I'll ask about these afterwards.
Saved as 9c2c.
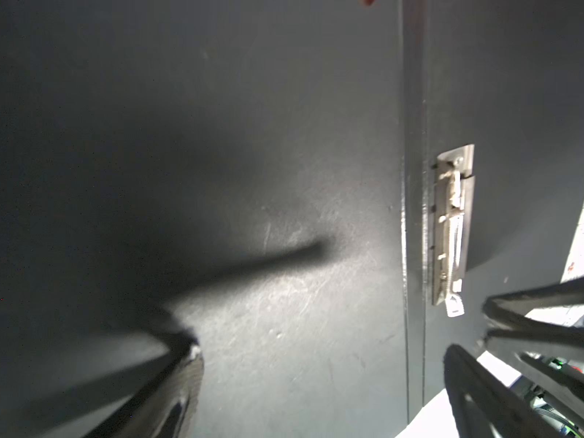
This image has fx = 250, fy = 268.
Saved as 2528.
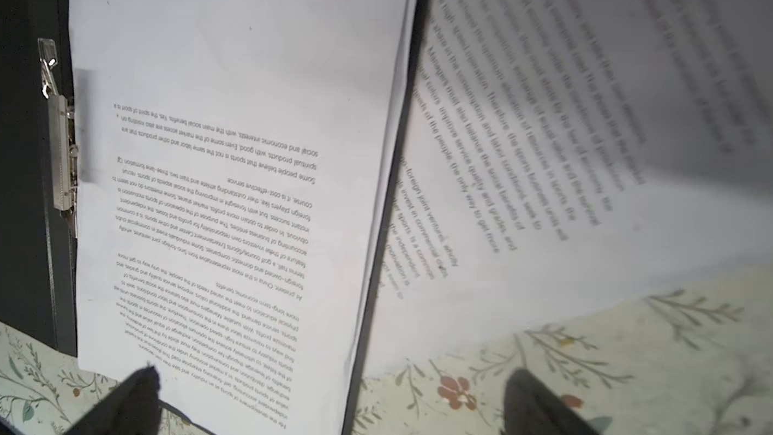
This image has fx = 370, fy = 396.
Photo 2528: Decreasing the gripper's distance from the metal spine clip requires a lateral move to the left.
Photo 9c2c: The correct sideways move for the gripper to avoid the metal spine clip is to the left.
